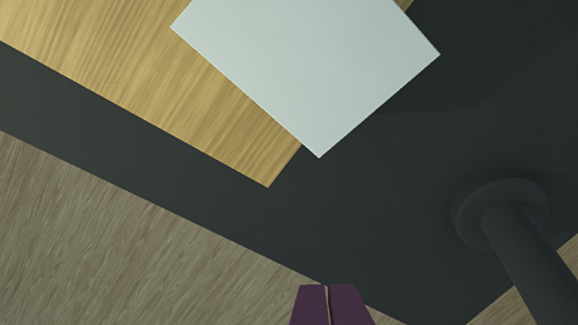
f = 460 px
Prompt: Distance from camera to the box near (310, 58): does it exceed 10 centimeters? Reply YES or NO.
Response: YES

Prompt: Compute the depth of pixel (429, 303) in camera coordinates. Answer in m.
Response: 0.539 meters

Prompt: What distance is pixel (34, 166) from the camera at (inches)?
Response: 53.1 inches

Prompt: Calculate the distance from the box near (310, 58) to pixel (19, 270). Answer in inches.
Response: 63.4 inches

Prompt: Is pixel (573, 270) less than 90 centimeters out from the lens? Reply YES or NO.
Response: NO

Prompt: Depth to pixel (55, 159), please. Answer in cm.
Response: 133.7 centimeters

